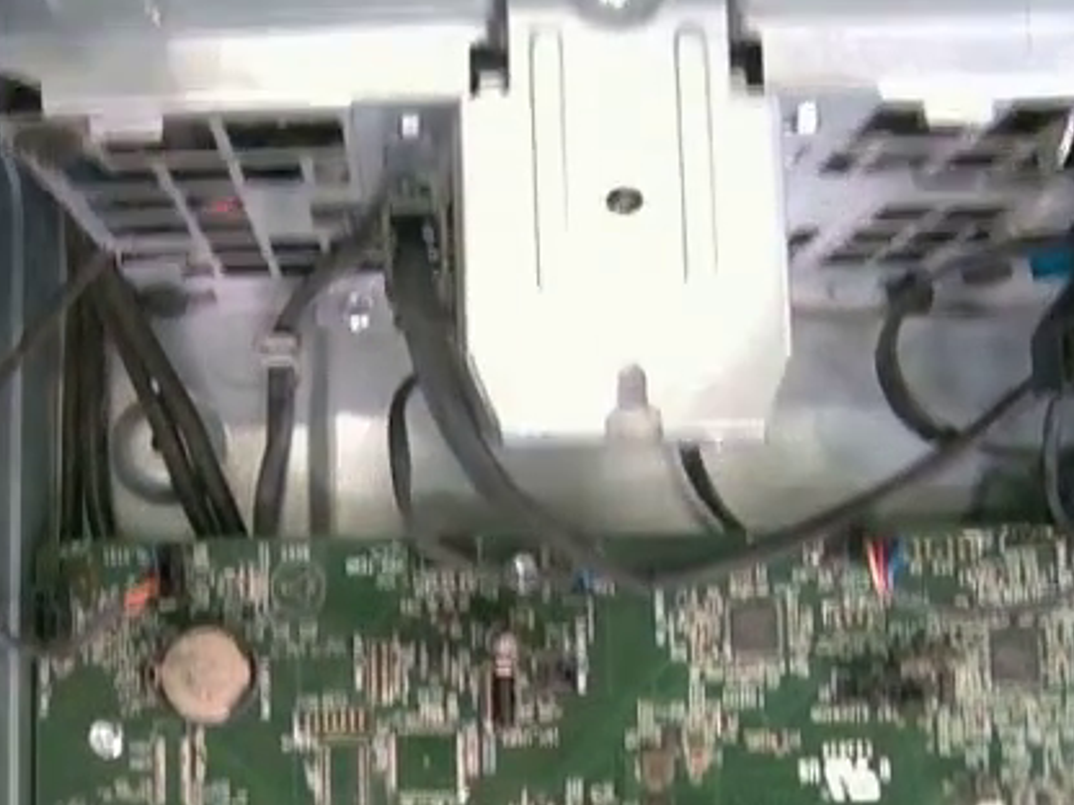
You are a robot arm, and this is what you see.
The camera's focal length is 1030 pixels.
With the gripper opened to 9 millimetres, will the coin battery fit between the fingers?
Answer:
No.
Next, the distance between the pale metal bracket at pixel (628,212) and the coin battery at pixel (200,672). Roughly is fine. Reply in plain English.
Answer:
132 millimetres
The pale metal bracket is how far from the camera? Roughly is fine. Reply in plain English.
Answer:
Maybe 152 millimetres.
